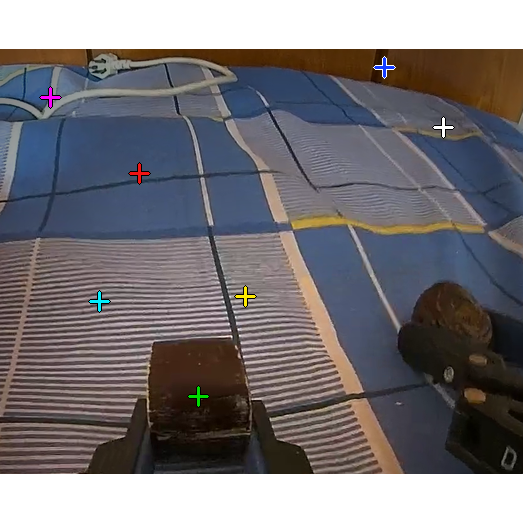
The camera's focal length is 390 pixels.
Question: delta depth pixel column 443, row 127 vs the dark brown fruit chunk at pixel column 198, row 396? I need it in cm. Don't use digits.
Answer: Thirty centimetres.

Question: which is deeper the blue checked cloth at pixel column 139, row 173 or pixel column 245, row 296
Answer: The blue checked cloth at pixel column 139, row 173.

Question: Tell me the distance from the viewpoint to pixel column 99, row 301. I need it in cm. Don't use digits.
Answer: Sixteen centimetres.

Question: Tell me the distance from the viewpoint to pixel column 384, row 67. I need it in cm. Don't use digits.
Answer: Forty-nine centimetres.

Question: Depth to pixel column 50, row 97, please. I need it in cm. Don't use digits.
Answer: Thirty-three centimetres.

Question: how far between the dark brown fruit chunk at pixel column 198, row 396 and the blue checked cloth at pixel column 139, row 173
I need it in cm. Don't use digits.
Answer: Eighteen centimetres.

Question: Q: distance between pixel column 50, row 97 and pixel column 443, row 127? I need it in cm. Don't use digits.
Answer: Forty-three centimetres.

